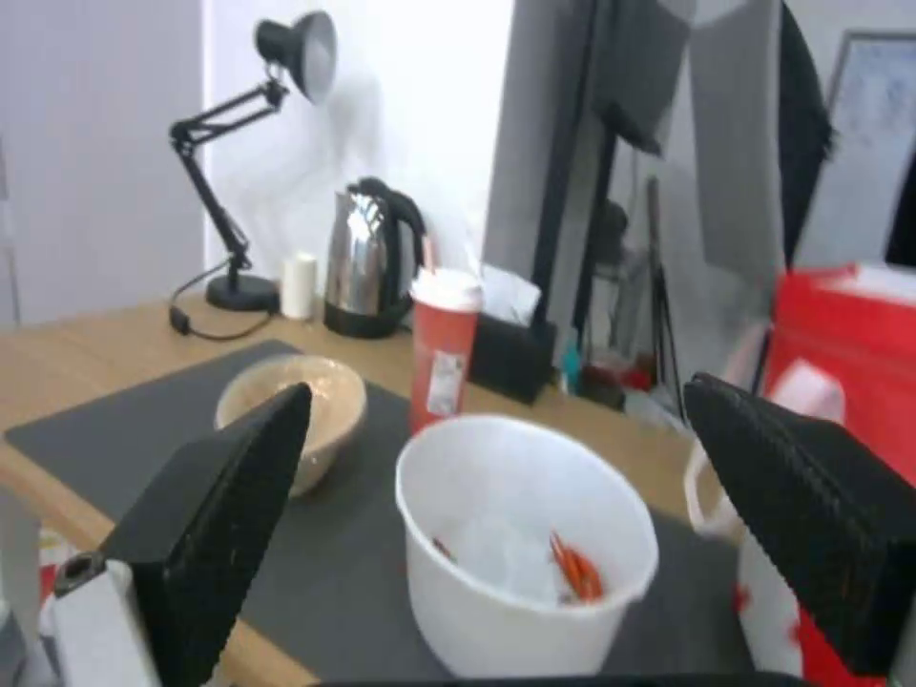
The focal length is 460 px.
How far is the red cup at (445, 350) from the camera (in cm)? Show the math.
True size ≈ 7.0 cm
Edges: (413, 350), (471, 351)
Apparent size = √((471 − 413)² + (351 − 350)²) = 58 px
Distance = focal length × true size / apparent size = 460 × 7.0 / 58 = 55.5 cm
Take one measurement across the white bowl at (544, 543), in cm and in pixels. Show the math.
True size ≈ 21.3 cm
Edges: (406, 550), (655, 539)
Apparent size = √((655 − 406)² + (550 − 539)²) = 249 px
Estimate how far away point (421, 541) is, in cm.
34.7
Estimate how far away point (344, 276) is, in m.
0.927
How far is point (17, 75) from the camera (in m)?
0.983
